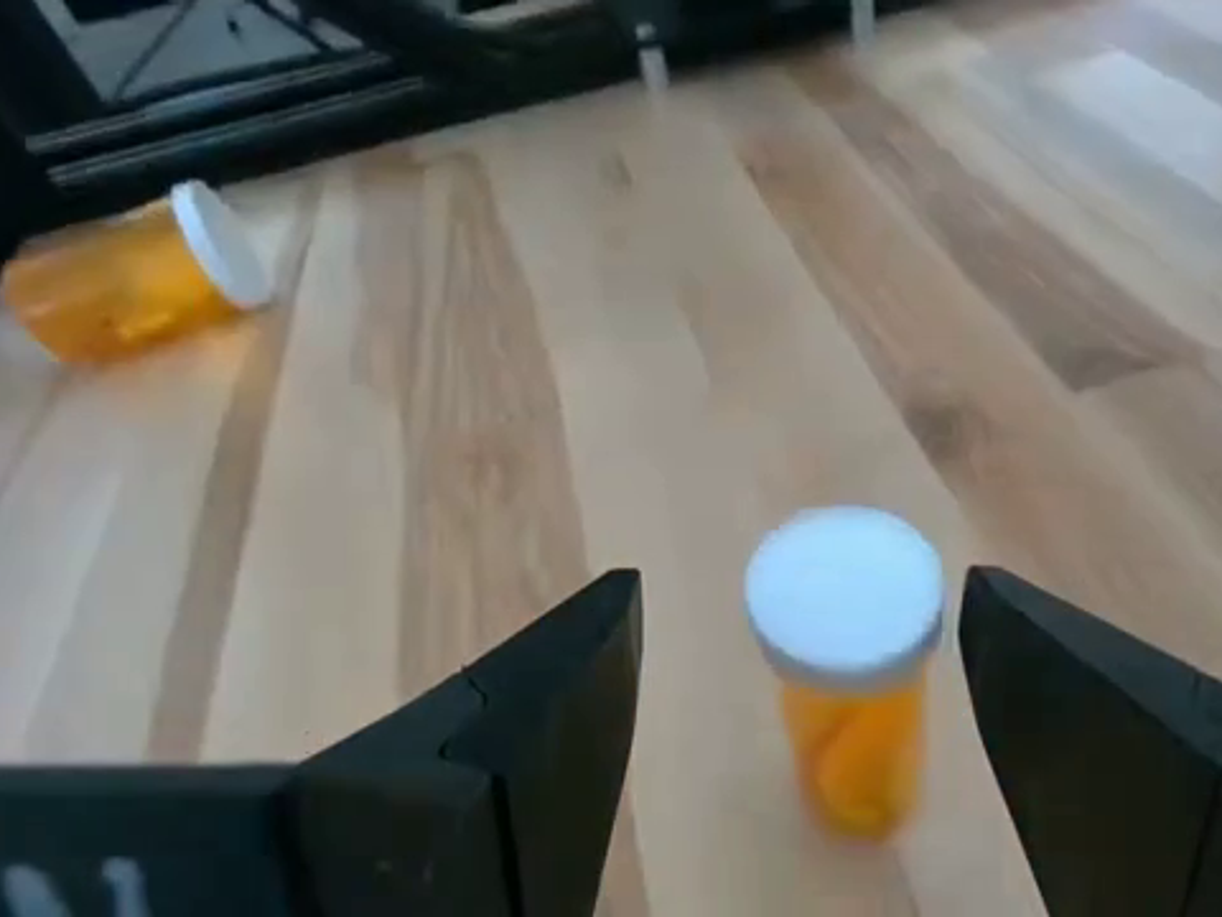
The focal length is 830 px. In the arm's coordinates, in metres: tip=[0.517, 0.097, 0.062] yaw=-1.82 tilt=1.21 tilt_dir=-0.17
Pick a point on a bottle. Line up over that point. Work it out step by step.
Bottle: pixel (846, 668)
Going straight down, the gripper lands at: (807, 602)
Error right in the image: about 0.004 m
Error up in the image: about -0.010 m
Image right, in the arm's axes = (cos(yaw), sin(yaw)) = (cos(-1.82), sin(-1.82)) = (-0.247, -0.969)
Image up, in the arm's axes = (-sin(yaw), cos(yaw)) = (0.969, -0.247)
Move = error right * image right + error up * image up = 0.004 * (-0.247, -0.969) + (-0.010) * (0.969, -0.247) = (-0.011, -0.001) m
Goal = tip + move = (0.517, 0.097) + (-0.011, -0.001) = (0.506, 0.096) m
Distance to move = sqrt((-0.011)^2 + (-0.001)^2) = 0.011 m
Lined up already (within 0.02 m)? 0.011 < 0.02, so yes
